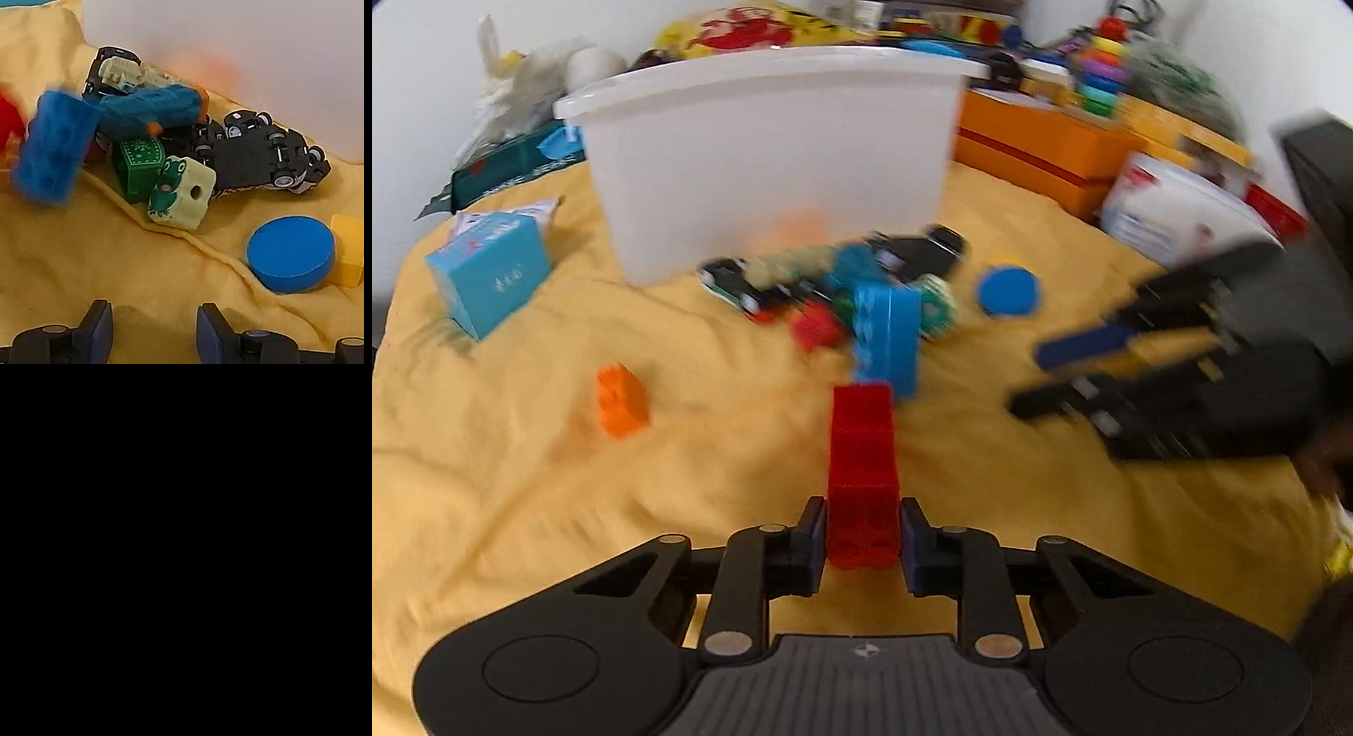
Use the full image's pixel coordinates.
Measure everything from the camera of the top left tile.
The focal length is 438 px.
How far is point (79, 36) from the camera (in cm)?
31.3
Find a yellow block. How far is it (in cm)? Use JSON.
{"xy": [349, 251], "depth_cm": 17.2}
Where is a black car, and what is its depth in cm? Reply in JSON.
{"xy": [265, 160], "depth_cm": 19.6}
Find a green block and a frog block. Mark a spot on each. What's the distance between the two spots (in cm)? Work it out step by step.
Green block: pixel (138, 165), depth ≈ 18.4 cm
Frog block: pixel (180, 192), depth ≈ 17.7 cm
Offset in the image plane ≈ 2.1 cm
Depth offset = 18.4 − 17.7 = 0.7 cm
Straight-line distance = √(offset in the image plane² + depth offset²) = √(2.1² + 0.7²) = 2.2 cm
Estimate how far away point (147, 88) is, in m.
0.21
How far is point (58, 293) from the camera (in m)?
0.16
